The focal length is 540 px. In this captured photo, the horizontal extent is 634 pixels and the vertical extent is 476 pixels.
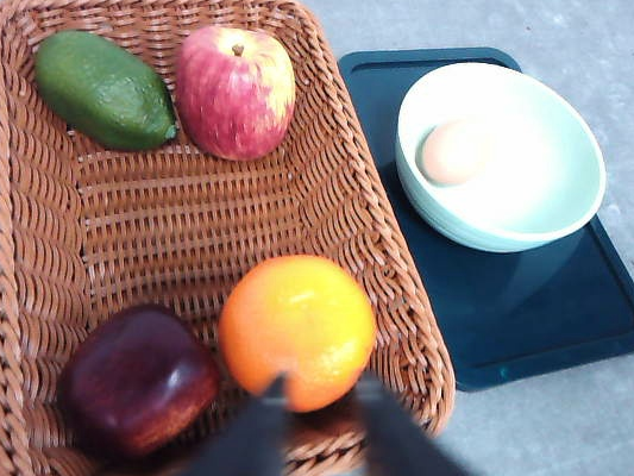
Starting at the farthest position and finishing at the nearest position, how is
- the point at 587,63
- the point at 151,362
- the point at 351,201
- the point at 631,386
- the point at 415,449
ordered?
the point at 587,63
the point at 631,386
the point at 351,201
the point at 151,362
the point at 415,449

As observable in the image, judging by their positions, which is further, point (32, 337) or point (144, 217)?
point (144, 217)

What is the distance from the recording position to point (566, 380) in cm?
33.7

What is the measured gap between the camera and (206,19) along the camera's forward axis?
1.177 feet

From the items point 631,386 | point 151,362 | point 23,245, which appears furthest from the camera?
point 631,386

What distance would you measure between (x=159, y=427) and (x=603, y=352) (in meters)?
0.278

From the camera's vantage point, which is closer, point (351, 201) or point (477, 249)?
point (351, 201)

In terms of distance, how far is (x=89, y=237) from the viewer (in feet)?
1.031

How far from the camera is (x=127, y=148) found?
327mm

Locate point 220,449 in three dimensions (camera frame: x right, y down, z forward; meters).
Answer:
(-0.016, 0.035, 0.089)

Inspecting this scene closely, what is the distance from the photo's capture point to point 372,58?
437 millimetres

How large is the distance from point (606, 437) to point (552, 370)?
0.049m

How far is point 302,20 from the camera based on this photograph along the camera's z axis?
358 mm

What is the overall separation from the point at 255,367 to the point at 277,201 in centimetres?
13.2

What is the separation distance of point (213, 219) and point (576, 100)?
0.337 meters

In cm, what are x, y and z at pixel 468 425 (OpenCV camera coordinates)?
(8.8, 10.9, 31.0)

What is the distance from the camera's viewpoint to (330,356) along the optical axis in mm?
243

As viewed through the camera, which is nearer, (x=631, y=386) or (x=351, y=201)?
(x=351, y=201)

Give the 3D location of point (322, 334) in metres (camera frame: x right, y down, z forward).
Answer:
(0.003, 0.044, 0.244)

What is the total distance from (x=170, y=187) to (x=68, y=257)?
2.99 inches

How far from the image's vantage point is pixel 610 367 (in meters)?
0.347

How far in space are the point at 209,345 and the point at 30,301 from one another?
90 mm

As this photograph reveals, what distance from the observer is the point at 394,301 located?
11.00 inches
